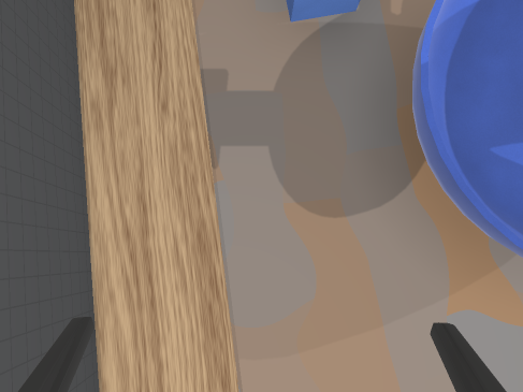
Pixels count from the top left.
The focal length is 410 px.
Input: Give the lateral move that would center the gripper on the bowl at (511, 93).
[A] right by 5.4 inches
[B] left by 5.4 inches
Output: [A]
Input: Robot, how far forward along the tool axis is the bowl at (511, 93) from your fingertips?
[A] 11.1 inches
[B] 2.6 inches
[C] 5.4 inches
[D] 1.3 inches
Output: [C]
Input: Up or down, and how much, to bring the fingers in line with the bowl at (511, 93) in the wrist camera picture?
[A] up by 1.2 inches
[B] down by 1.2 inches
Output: [A]
